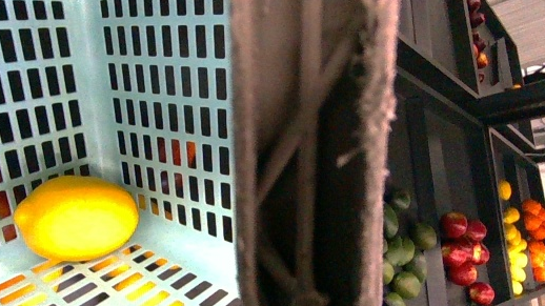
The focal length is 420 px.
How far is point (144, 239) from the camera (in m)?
0.330
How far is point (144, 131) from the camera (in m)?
0.313
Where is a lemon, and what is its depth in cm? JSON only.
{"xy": [76, 220], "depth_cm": 28.3}
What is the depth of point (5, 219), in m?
0.296
